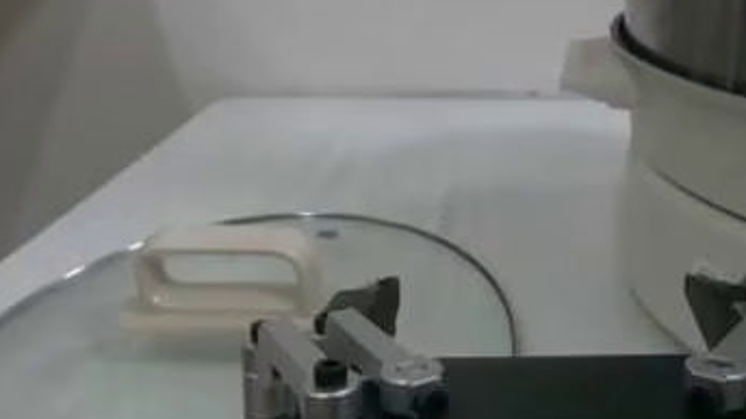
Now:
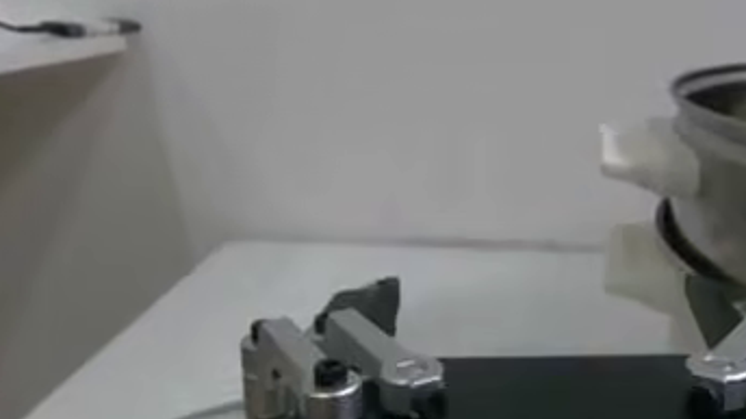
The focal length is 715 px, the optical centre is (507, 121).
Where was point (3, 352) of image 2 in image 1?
[17, 214]
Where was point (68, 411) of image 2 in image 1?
[71, 237]
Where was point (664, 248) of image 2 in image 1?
[618, 51]
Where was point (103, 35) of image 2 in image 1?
out of view
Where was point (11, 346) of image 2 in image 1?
[24, 208]
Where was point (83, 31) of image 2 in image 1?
out of view
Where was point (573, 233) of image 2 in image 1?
[559, 87]
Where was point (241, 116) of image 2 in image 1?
out of view
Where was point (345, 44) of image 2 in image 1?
out of view
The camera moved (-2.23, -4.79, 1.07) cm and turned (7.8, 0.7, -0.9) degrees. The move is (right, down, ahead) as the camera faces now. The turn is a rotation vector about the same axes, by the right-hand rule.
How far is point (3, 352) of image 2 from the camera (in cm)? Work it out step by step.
Same point in image 1: (17, 214)
Lens distortion: too large to triangulate
Depth by eye: about 78.9 cm
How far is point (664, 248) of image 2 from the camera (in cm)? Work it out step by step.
Same point in image 1: (618, 51)
Lens distortion: small
With the camera's turn undone = (618, 51) rotated by (-7.8, -0.7, 0.9) degrees = (609, 150)
Disparity in y = 150 - 248 = -98 px
Pixels from centre = 150 - 121 = 29 px
Depth = (focal length * move down - pixels from centre * move ahead) / disparity = (715 * (-4.79) - 29 * 1.07) / (-98) = (-3424.85 - 31.03) / (-98) = -3455.88 / (-98) = 35.3 cm
